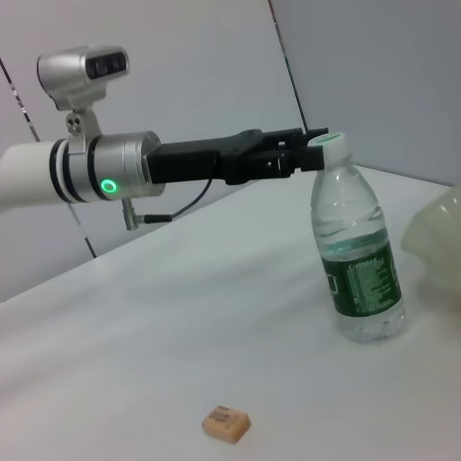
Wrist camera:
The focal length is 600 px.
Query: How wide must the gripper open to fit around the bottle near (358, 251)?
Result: 5.9 centimeters.
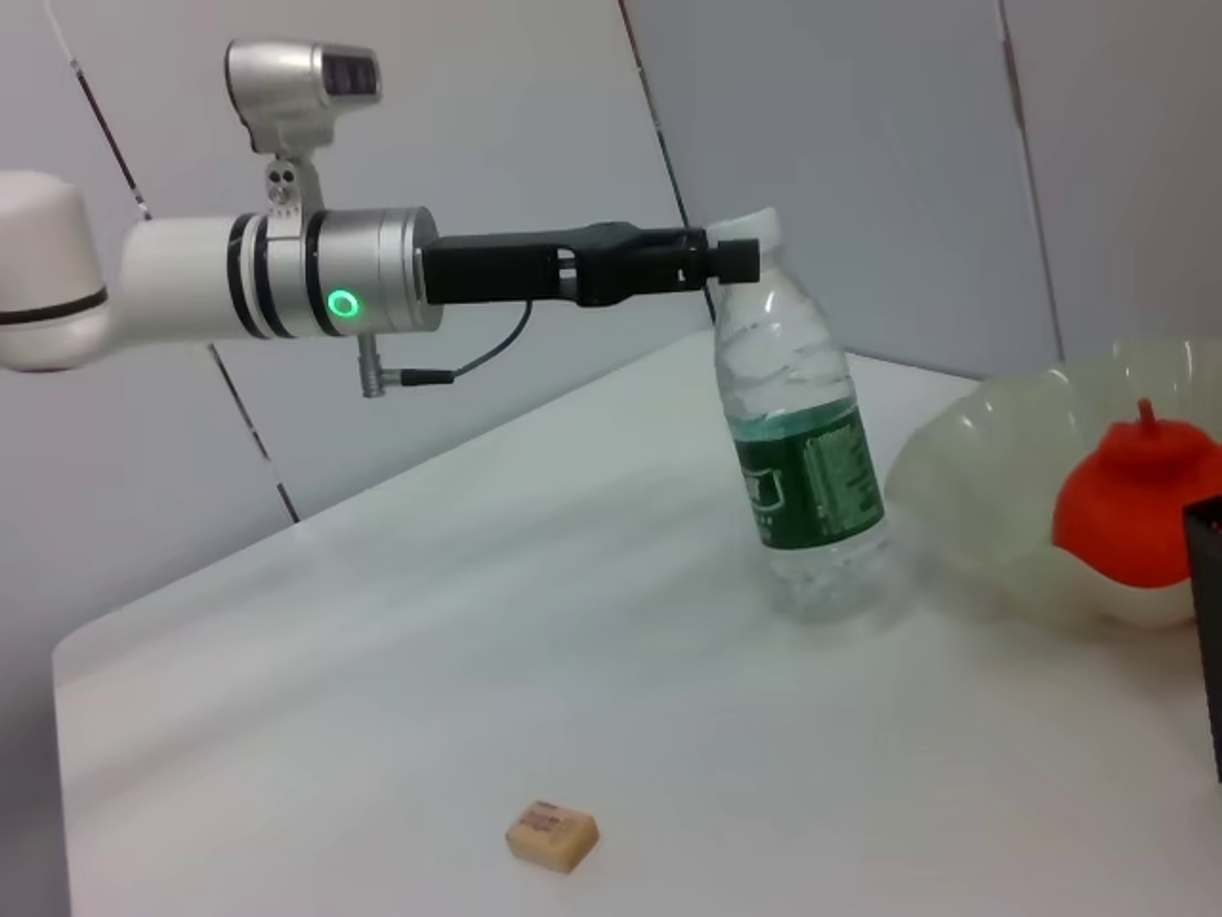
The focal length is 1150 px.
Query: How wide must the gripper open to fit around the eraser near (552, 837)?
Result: 2.4 centimeters.
